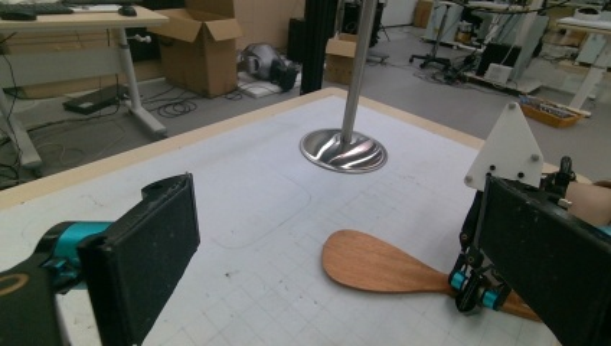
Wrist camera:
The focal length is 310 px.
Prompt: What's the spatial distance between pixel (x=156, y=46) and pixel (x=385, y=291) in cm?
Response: 266.4

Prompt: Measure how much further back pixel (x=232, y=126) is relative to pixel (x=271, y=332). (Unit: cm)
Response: 30.8

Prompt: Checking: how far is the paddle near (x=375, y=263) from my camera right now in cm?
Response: 32.5

